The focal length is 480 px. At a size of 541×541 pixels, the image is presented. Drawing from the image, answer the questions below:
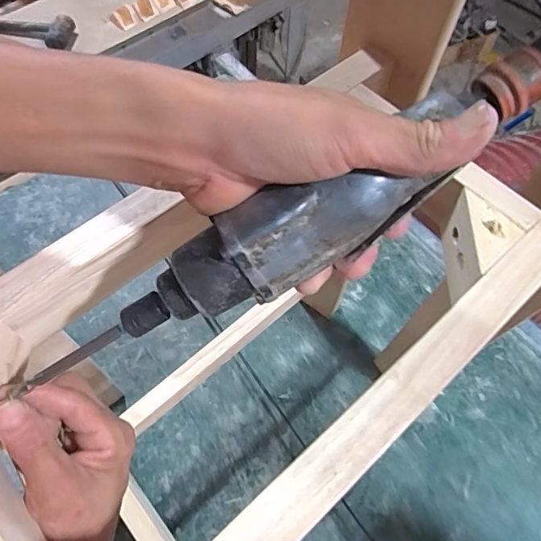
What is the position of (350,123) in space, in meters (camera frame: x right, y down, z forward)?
(0.033, -0.063, 0.203)

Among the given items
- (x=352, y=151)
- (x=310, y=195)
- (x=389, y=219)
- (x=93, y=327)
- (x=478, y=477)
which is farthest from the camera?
(x=93, y=327)

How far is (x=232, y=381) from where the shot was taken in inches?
32.58

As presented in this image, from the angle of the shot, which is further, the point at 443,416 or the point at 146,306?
the point at 443,416

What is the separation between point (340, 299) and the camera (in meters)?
0.879

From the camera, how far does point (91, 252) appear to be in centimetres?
29.4

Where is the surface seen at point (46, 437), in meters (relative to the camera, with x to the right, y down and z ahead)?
(-0.131, 0.097, 0.274)

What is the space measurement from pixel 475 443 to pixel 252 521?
0.665 meters

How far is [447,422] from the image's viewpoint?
795 mm

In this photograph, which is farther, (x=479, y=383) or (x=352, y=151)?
(x=479, y=383)

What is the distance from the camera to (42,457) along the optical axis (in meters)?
0.266

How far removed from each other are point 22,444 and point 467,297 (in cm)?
27.4

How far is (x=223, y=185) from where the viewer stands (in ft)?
0.745

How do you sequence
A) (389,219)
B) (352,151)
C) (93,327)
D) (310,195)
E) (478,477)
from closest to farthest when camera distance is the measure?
(352,151) < (310,195) < (389,219) < (478,477) < (93,327)

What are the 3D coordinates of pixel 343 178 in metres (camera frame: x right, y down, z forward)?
(0.034, -0.043, 0.226)

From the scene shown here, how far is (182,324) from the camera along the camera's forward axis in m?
0.863

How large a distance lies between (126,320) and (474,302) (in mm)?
205

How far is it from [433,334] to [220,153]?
0.535 ft

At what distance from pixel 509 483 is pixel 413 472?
0.473ft

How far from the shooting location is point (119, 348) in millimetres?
829

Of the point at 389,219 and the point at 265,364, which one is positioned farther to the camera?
the point at 265,364

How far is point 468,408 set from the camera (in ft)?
2.671

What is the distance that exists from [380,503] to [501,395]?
28.1 centimetres
